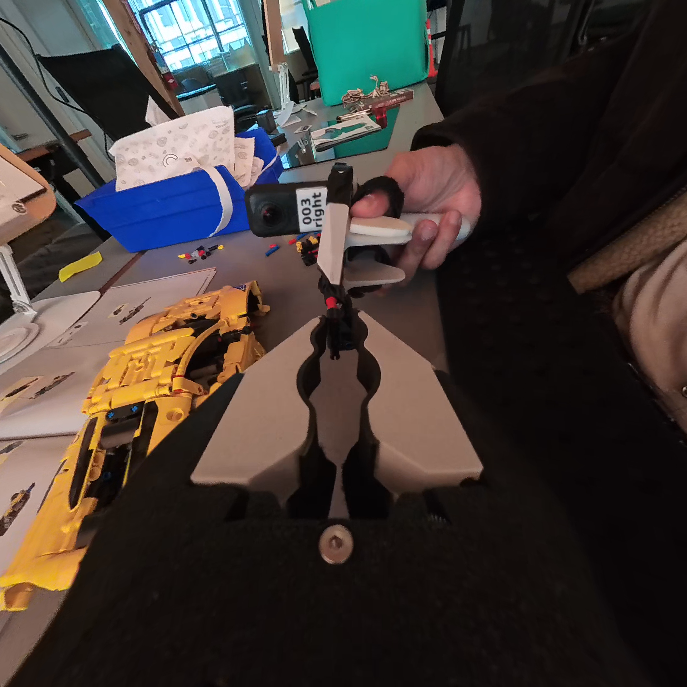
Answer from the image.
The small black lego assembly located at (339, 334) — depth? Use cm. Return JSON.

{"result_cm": 14.4}

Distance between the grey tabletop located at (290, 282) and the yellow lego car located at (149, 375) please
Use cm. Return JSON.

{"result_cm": 19.5}

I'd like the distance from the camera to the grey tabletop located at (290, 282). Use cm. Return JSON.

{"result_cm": 34.9}

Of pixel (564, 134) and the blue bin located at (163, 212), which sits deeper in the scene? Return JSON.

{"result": "blue bin located at (163, 212)"}

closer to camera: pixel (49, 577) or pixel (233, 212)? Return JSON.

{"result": "pixel (49, 577)"}

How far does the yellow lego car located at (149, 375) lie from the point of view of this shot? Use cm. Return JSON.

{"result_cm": 19.0}

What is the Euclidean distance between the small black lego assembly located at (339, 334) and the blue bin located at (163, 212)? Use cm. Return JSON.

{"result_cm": 48.5}

